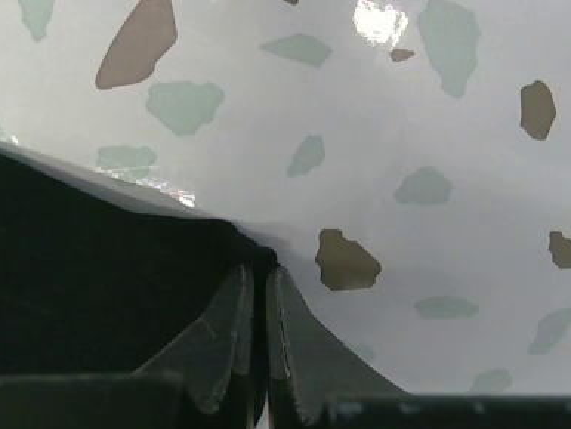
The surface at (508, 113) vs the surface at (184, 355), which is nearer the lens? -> the surface at (184, 355)
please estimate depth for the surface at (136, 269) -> about 6.0 inches
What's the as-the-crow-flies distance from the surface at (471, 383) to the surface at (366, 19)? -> about 4.1 inches
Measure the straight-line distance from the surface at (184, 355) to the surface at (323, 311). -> about 2.9 inches
